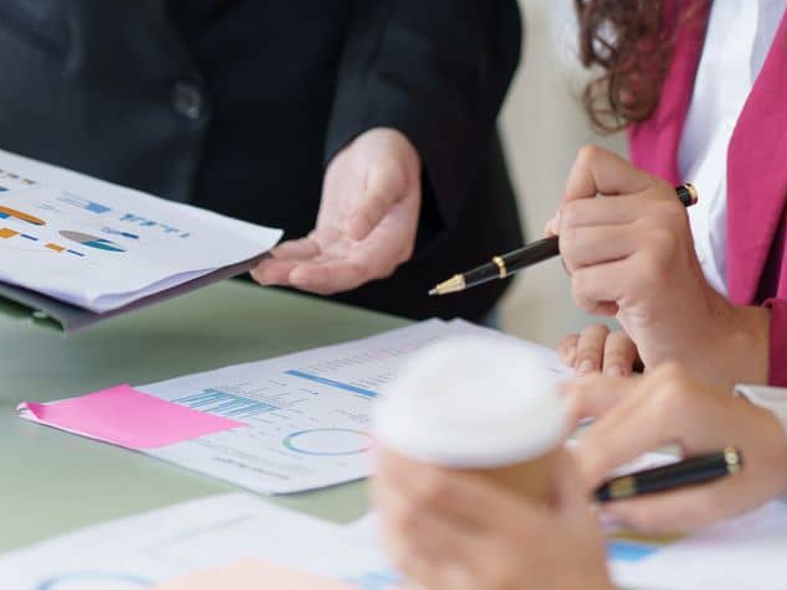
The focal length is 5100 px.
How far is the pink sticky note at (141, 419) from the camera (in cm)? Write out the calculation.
Opposite edges: (19, 408), (237, 427)
Actual size ≈ 10.3 cm
Size in pixels = √((237 − 19)² + (427 − 408)²) = 219 px
Distance from the camera = focal length × actual size / size in pixels = 5100 × 10.3 / 219 = 239.9 cm
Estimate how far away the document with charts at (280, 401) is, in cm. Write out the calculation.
Opposite edges: (37, 421), (483, 329)
Actual size ≈ 21.4 cm
Size in pixels = √((483 − 37)² + (421 − 329)²) = 455 px
Distance from the camera = focal length × actual size / size in pixels = 5100 × 21.4 / 455 = 239.9 cm
